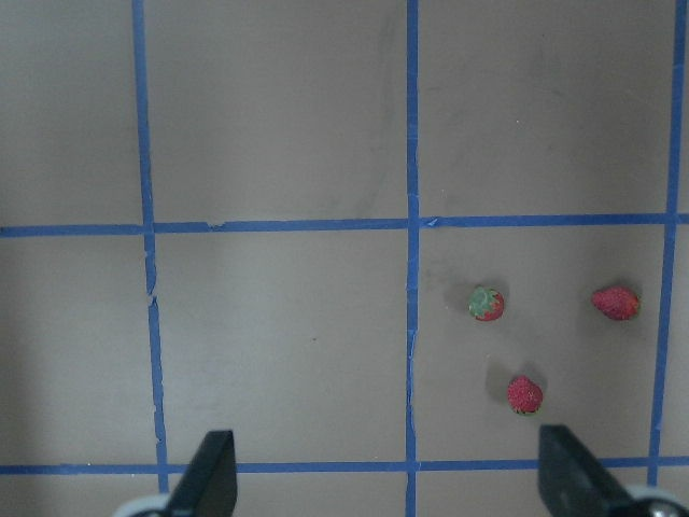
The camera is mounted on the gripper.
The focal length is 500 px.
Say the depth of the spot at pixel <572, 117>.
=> About 443 millimetres.
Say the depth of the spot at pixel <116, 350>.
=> About 473 millimetres.
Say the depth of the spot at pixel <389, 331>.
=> About 470 millimetres.
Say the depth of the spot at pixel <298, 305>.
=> About 467 millimetres.
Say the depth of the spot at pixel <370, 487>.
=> About 490 millimetres.
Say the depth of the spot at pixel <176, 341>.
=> About 472 millimetres.
